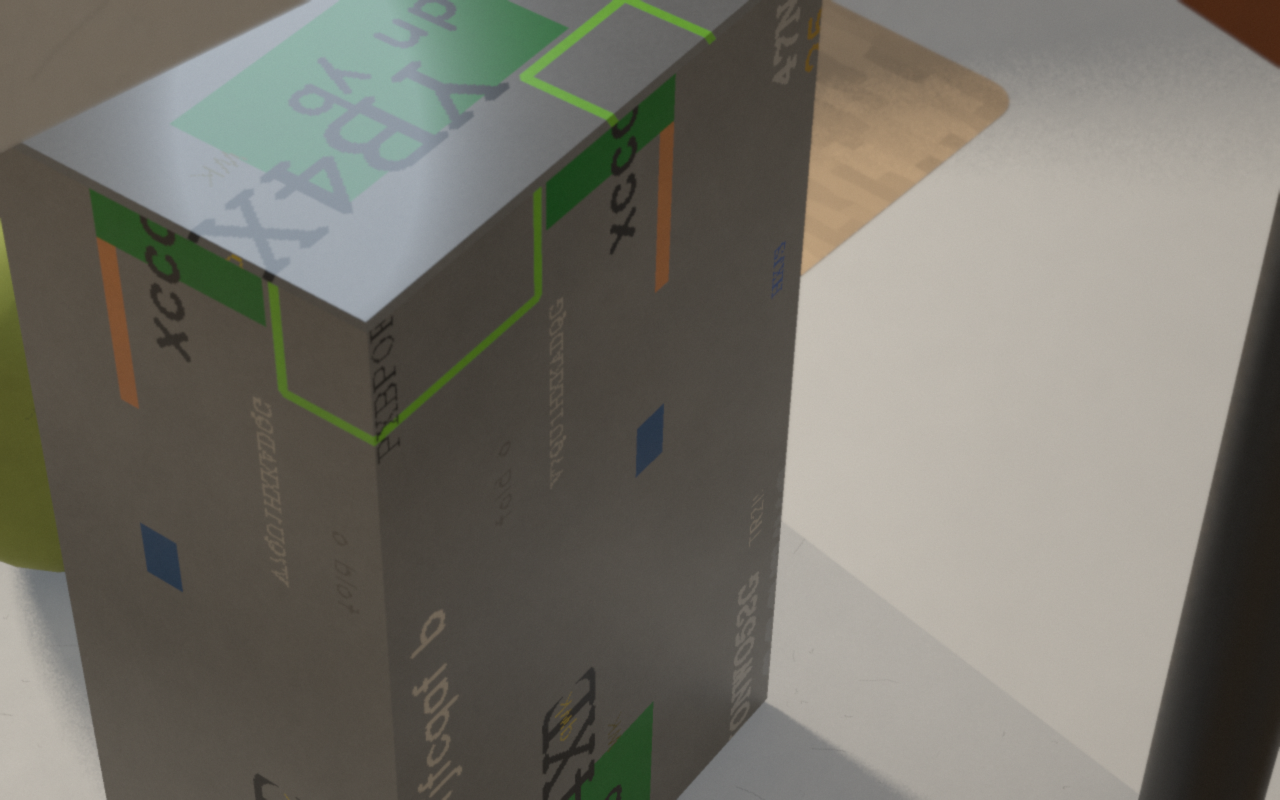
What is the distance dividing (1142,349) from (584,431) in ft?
2.04

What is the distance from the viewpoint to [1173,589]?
0.89 m

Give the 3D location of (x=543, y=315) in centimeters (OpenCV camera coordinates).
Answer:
(-1.2, -1.1, 35.6)

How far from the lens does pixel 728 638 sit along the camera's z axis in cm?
46.1

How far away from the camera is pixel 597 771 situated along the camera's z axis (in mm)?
438

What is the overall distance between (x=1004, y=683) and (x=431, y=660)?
51.4 centimetres

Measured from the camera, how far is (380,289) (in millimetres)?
325

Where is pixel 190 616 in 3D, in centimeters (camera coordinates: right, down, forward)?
(-6.3, 3.0, 38.7)

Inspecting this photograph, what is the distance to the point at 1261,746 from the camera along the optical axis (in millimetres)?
441

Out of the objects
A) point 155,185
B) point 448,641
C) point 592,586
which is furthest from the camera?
point 592,586

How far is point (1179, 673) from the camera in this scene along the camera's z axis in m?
0.44

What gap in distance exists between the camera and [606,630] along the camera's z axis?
1.368 feet

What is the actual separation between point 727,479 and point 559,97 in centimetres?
9.7

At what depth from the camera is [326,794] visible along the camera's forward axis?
39.3 centimetres

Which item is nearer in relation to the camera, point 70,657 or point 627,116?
point 627,116

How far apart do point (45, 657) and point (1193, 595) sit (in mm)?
204

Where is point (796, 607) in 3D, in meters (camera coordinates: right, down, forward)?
(0.029, 0.038, 0.507)

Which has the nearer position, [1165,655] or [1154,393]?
[1165,655]

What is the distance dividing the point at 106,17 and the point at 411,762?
197 mm

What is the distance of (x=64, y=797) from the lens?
0.47 m

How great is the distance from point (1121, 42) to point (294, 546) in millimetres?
801

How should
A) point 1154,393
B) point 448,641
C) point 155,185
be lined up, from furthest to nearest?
point 1154,393, point 448,641, point 155,185
